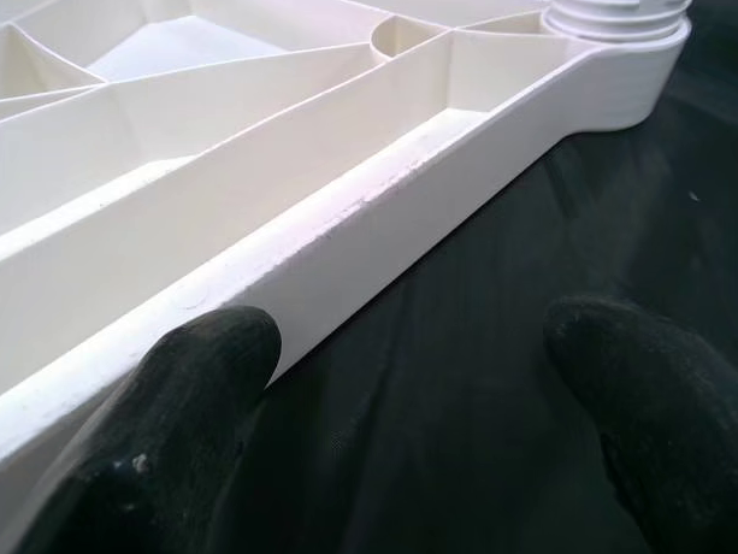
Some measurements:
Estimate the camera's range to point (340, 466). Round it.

4 in

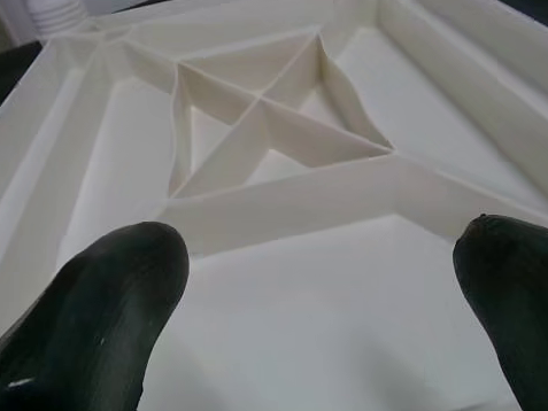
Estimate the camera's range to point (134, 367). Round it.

3 in

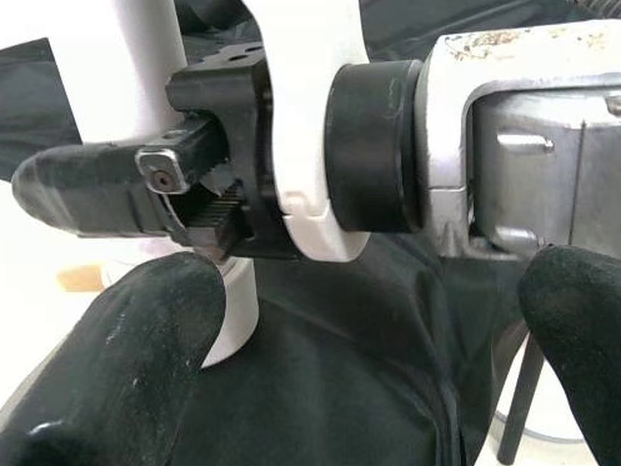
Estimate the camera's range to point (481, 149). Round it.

4 in

